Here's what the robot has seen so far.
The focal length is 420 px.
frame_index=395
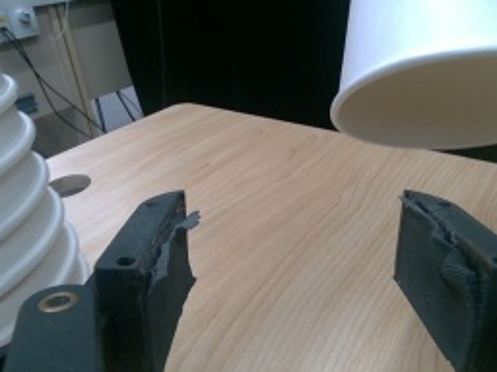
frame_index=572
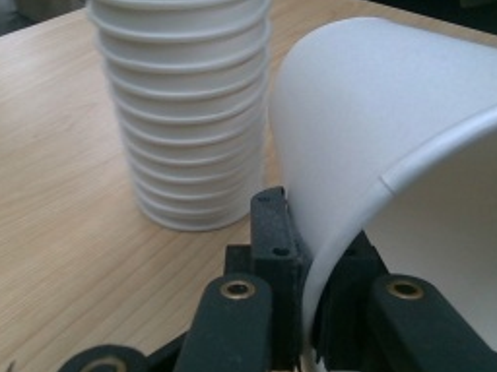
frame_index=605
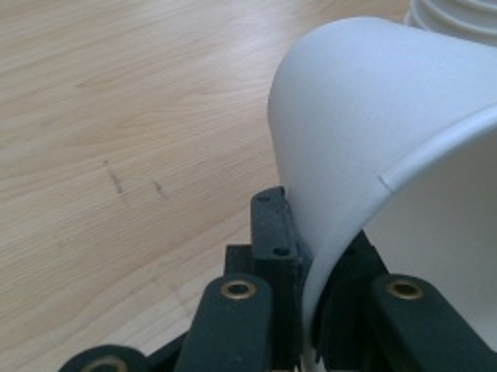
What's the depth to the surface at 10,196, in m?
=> 0.252 meters
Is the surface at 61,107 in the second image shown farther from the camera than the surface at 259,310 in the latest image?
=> yes
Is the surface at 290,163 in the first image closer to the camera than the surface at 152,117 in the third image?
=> no
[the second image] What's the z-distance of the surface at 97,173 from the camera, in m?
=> 0.305 meters
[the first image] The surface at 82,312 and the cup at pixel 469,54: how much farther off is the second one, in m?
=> 0.051 meters
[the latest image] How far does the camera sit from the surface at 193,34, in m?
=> 0.357 meters
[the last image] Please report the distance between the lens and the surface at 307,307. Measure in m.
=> 0.080 meters
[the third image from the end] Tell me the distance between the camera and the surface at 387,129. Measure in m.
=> 0.179 meters
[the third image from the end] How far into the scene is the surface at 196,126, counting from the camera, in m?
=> 0.547 meters
